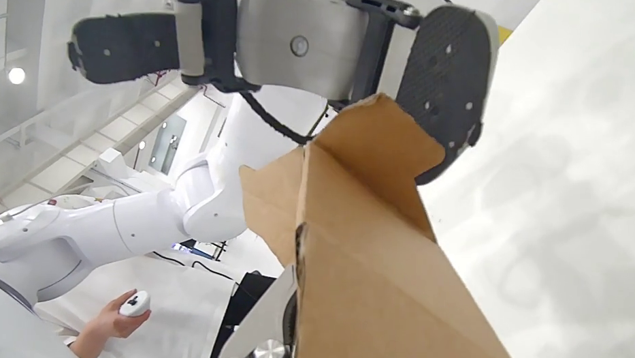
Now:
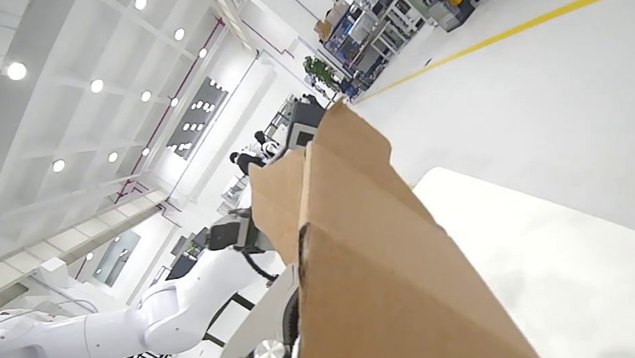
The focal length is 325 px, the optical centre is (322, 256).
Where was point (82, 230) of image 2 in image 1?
[129, 118]
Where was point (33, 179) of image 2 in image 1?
[72, 66]
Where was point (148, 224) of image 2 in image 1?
[192, 106]
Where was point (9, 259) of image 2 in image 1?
[69, 153]
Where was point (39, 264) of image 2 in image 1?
[97, 156]
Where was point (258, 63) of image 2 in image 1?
out of view
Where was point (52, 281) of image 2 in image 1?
[112, 172]
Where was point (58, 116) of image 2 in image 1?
out of view
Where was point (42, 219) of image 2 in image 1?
[90, 110]
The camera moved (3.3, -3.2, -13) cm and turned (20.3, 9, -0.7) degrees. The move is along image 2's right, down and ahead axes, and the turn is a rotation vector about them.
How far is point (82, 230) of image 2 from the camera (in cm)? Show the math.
Match in image 1: (129, 118)
Lens distortion: too large to triangulate
Depth by eye ≈ 577.5 cm
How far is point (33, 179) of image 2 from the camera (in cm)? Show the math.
Match in image 1: (72, 66)
Lens distortion: too large to triangulate
Depth by eye ≈ 467.4 cm
